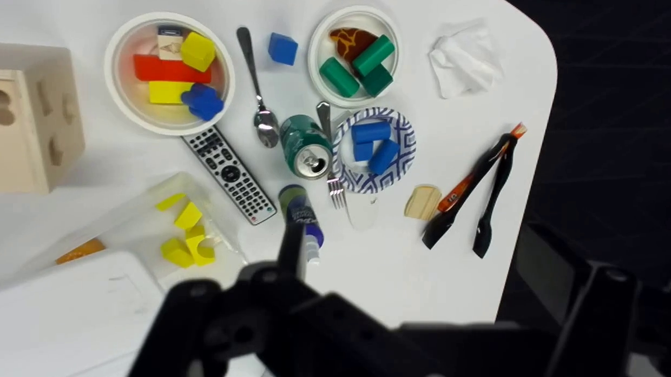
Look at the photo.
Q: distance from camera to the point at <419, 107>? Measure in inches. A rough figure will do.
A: Around 27in.
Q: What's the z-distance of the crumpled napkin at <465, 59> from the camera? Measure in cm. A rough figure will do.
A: 63cm.
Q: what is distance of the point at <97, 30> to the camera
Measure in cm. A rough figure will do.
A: 51cm.
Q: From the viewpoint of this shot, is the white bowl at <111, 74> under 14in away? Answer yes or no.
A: No
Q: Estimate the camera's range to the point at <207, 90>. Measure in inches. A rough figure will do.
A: That's 20in.
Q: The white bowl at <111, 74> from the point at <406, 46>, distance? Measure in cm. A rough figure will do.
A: They're about 42cm apart.
